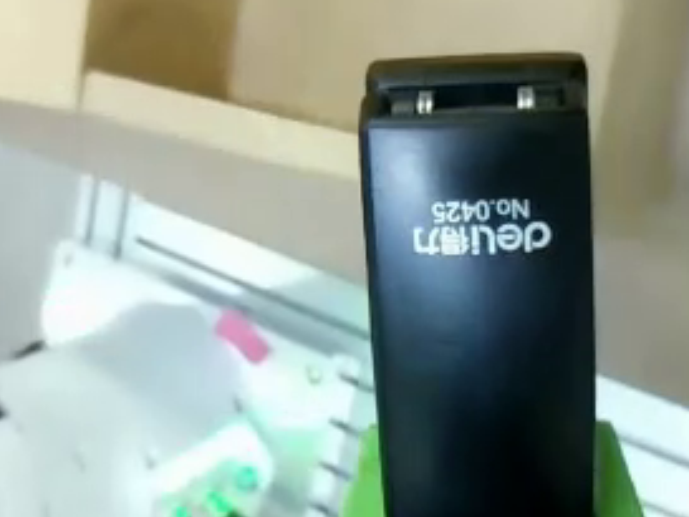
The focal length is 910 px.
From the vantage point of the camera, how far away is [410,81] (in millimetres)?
108

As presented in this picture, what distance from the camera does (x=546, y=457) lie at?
110mm

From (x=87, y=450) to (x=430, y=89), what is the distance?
1.350ft

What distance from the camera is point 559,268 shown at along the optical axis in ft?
0.350

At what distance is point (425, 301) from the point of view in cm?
10.9

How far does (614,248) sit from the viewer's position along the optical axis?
0.994ft

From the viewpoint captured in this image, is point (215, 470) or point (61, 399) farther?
point (215, 470)

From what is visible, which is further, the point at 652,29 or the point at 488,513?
the point at 652,29

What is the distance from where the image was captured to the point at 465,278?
10.8 centimetres

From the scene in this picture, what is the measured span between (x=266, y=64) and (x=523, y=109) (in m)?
0.269

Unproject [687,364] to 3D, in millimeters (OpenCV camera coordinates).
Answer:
(116, 36, 295)

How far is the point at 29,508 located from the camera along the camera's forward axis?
434mm

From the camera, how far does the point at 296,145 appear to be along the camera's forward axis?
0.263m

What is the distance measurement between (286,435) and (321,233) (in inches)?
8.88

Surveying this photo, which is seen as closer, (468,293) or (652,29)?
(468,293)

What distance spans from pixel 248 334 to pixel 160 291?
7.5cm

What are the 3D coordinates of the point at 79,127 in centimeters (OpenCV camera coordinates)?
(-12.3, -6.0, 41.2)

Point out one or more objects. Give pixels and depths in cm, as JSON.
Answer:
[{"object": "black stapler", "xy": [478, 316], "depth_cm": 10.9}]
